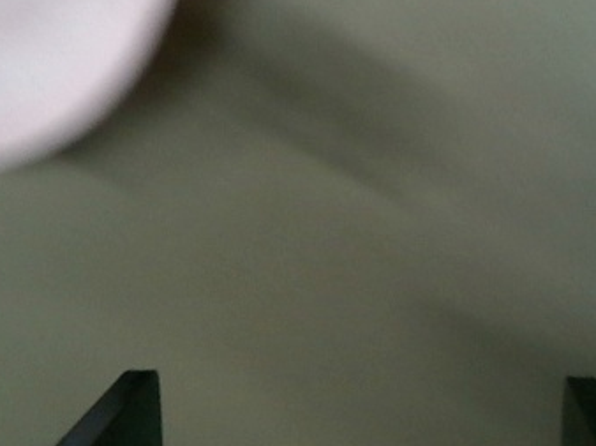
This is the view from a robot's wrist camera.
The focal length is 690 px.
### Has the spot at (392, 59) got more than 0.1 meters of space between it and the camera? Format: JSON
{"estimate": true}

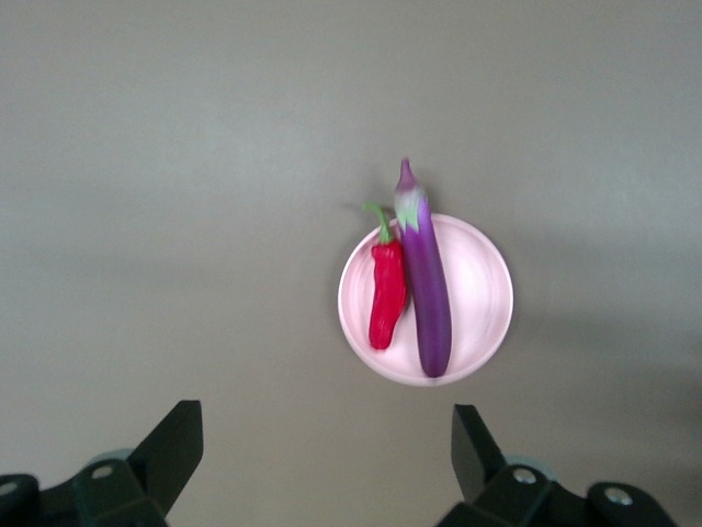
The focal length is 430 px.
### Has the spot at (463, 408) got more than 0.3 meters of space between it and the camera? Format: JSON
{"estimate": false}

